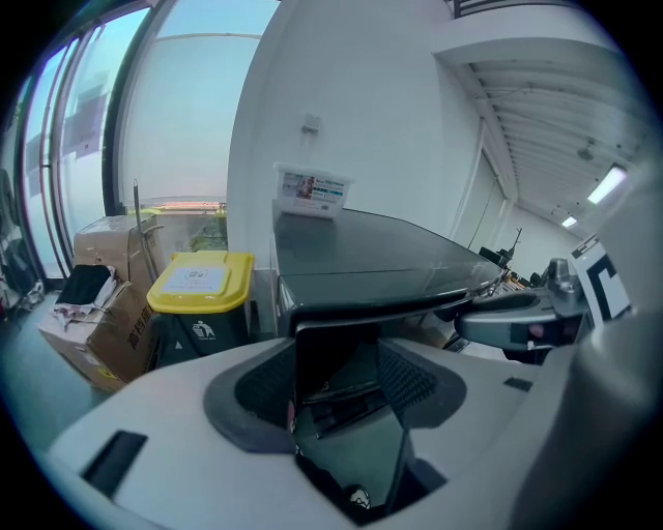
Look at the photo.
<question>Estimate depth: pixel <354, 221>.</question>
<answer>about 36.7 cm</answer>
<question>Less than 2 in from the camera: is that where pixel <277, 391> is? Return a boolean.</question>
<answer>false</answer>
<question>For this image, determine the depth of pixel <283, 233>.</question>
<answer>about 19.0 cm</answer>
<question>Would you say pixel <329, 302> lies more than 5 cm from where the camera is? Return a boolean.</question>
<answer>true</answer>
